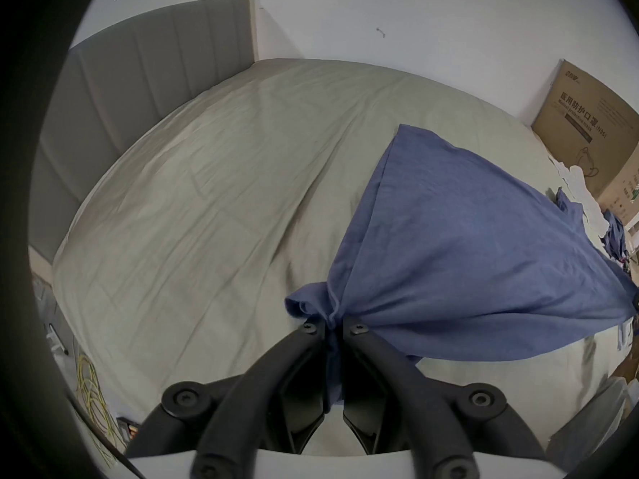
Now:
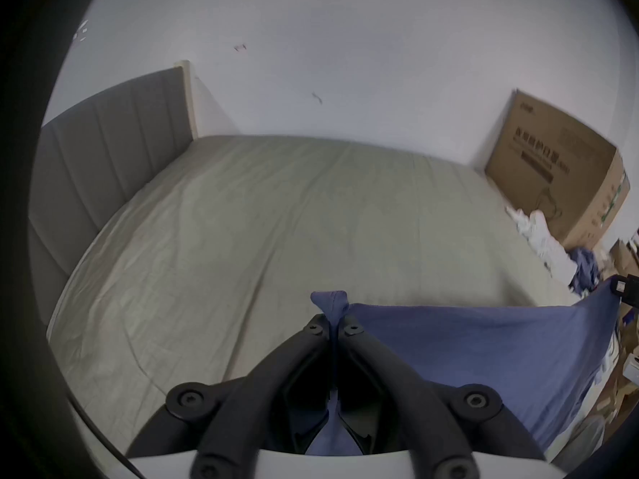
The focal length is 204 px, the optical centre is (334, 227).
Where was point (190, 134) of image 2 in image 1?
[252, 57]
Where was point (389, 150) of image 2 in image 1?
[445, 86]
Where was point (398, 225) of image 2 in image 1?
[460, 128]
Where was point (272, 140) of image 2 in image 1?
[337, 63]
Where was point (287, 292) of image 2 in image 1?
[374, 142]
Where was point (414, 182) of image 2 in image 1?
[469, 109]
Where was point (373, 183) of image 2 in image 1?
[435, 100]
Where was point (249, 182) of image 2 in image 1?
[324, 82]
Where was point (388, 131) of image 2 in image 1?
[445, 70]
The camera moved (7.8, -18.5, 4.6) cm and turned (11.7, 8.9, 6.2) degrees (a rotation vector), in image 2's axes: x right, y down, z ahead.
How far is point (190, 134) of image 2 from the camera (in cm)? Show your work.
In image 1: (252, 57)
Lens distortion: too large to triangulate
Depth by eye ≈ 72.2 cm
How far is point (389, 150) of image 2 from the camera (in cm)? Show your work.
In image 1: (445, 86)
Lens distortion: too large to triangulate
Depth by eye ≈ 81.7 cm
